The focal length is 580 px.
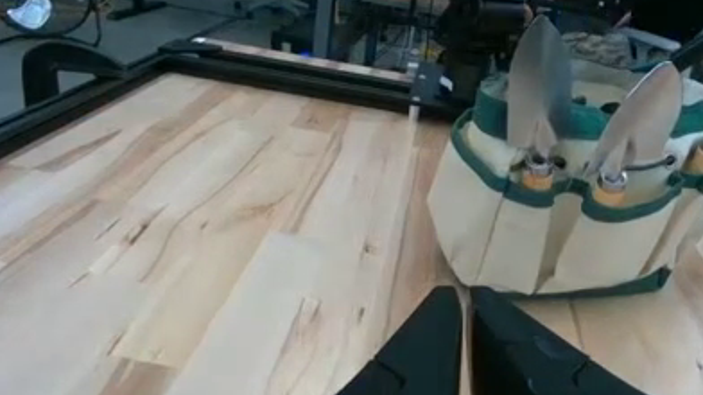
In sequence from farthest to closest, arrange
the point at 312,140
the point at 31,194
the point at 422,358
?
the point at 312,140 > the point at 31,194 > the point at 422,358

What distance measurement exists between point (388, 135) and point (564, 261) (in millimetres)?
349

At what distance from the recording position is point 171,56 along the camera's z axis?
805 mm

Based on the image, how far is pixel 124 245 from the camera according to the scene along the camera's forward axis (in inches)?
16.72

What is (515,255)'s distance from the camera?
0.37 meters

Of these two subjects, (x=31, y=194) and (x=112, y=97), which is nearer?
(x=31, y=194)

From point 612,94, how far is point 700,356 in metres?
0.19

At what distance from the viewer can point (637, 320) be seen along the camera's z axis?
39.8 cm

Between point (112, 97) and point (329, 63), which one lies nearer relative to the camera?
point (112, 97)

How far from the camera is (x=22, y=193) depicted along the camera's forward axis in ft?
1.56

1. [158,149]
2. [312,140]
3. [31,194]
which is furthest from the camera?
[312,140]

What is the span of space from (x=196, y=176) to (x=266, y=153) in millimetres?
89

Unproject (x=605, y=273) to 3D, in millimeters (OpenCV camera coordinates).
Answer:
(176, 53, 383)

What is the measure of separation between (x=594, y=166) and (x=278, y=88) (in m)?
0.55

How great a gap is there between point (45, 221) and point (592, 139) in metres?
0.38

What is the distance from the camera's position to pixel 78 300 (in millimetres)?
365

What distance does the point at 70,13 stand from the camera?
3673 mm

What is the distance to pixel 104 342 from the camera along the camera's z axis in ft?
1.10

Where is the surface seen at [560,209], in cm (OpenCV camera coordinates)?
(13.0, 0.7, 34.9)

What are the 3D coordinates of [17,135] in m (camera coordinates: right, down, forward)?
(-0.294, -0.054, 0.548)

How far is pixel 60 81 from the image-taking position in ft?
2.31

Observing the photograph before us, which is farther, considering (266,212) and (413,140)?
(413,140)

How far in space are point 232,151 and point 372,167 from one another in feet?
0.46
